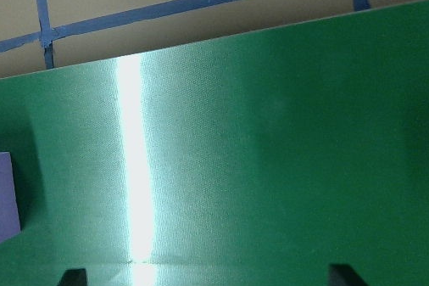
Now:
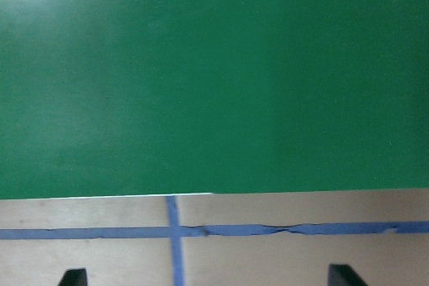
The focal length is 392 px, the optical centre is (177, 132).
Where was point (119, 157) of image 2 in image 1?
[365, 247]
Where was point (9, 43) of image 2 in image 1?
[206, 100]
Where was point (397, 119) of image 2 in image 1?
out of view
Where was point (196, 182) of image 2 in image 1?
out of view
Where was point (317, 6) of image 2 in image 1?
out of view
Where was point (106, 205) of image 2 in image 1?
hidden
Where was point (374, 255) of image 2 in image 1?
out of view
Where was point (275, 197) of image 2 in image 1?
out of view
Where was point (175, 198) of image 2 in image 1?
hidden
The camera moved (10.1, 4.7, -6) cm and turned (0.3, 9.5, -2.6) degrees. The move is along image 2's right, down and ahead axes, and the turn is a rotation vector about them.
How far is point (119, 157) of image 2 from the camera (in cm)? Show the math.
In image 1: (365, 247)
Lens distortion: small
With the camera's turn undone = (365, 247) rotated by (-0.3, -9.5, 2.6) degrees = (286, 249)
Parallax in x = 286 - 119 = 167 px
Pixels from centre = 286 - 177 = 109 px
Depth = (focal length × move right - pixels from centre × move ahead) / parallax = (392 × 10.1 - 109 × (-6)) / 167 = (3959.2 - (-654)) / 167 = 4613.2 / 167 = 27.6 cm
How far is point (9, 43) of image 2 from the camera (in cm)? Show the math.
In image 1: (206, 100)
Lens distortion: small
With the camera's turn undone = (206, 100) rotated by (-0.3, -9.5, 2.6) degrees = (142, 102)
Parallax in x = 142 - 9 = 133 px
Pixels from centre = 142 - 177 = -35 px
Depth = (focal length × move right - pixels from centre × move ahead) / parallax = (392 × 10.1 - (-35) × (-6)) / 133 = (3959.2 - 210) / 133 = 3749.2 / 133 = 28.2 cm
